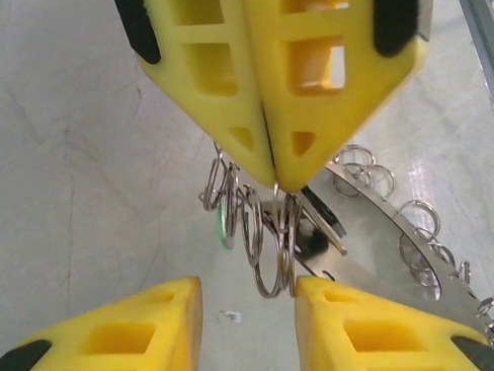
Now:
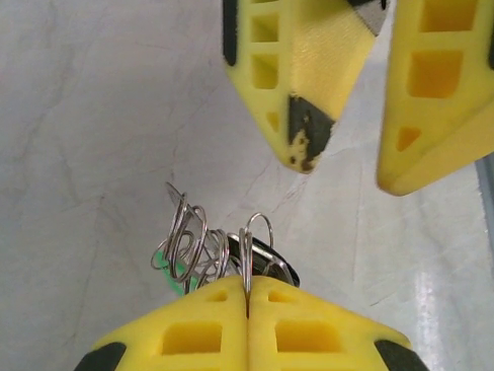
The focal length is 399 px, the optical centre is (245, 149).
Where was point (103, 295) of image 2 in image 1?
[91, 229]
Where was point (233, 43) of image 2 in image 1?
moved
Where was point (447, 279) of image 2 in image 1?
[453, 140]
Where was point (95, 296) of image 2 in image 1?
[82, 232]
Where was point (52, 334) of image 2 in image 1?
[44, 278]
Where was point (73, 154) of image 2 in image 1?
[23, 91]
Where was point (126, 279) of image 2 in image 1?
[111, 208]
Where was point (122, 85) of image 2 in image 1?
[62, 7]
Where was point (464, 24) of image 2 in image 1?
moved
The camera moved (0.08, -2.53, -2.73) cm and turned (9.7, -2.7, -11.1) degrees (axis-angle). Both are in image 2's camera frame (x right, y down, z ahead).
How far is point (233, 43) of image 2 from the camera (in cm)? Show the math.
In image 1: it moved, so can't triangulate
Depth by eye ≈ 11.8 cm
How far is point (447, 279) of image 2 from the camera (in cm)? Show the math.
In image 1: (453, 140)
Lens distortion: small
Without the rotation = (453, 140) rotated by (-9.7, 2.7, 11.1) degrees = (473, 253)
Parallax in x = 473 - 447 = 26 px
Pixels from centre = 473 - 245 = 228 px
Depth = (focal length * move right - pixels from centre * move ahead) / parallax = (399 * 0.08 - 228 * (-2.73)) / 26 = (31.92 - (-622.44)) / 26 = 654.36 / 26 = 25.2 cm
